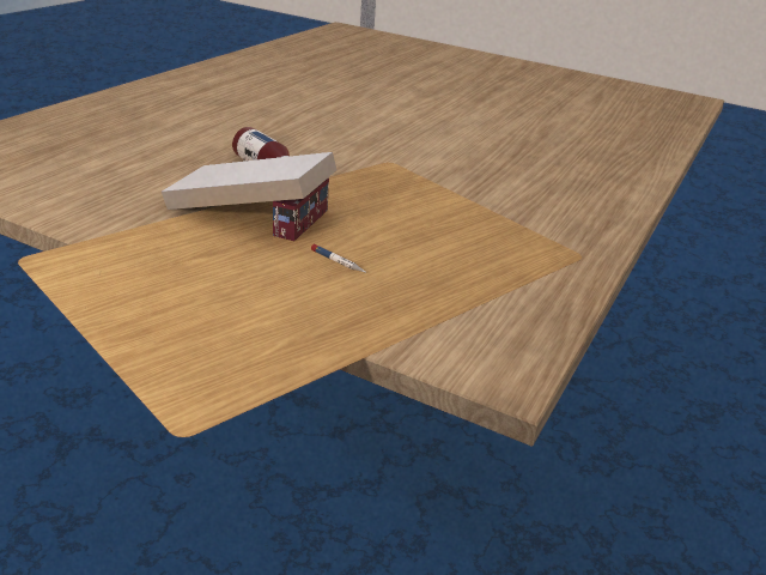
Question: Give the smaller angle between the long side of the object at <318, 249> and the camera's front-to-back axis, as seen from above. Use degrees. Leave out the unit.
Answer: 53

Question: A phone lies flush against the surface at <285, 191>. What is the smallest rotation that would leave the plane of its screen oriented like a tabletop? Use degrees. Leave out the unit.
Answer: 90

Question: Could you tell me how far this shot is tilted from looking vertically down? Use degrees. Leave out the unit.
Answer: 59

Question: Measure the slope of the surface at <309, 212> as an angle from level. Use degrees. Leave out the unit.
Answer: 90

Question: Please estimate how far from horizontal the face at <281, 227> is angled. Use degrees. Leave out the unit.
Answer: 90

